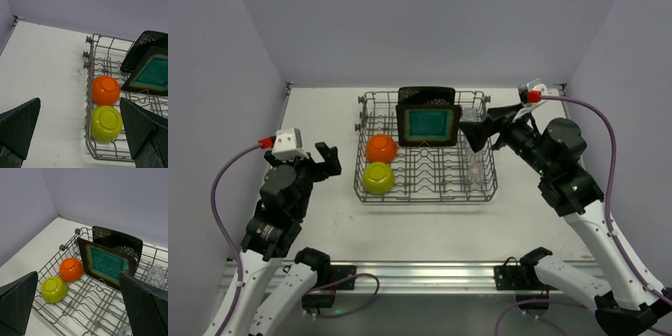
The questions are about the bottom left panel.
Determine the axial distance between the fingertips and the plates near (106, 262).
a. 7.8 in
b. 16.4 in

a.

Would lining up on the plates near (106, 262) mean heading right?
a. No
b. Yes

b.

